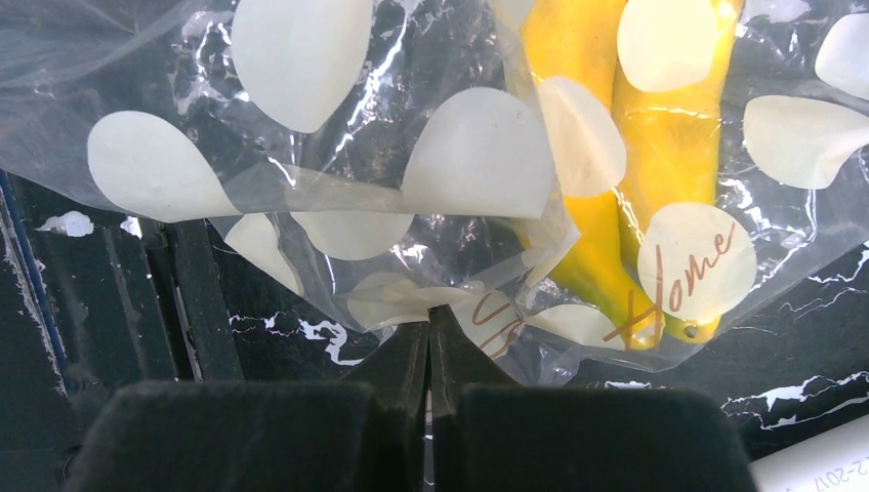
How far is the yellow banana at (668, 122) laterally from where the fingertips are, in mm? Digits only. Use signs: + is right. 59
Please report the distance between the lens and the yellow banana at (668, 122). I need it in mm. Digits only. 96
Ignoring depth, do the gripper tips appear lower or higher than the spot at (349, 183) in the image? lower
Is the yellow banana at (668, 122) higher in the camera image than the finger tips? yes
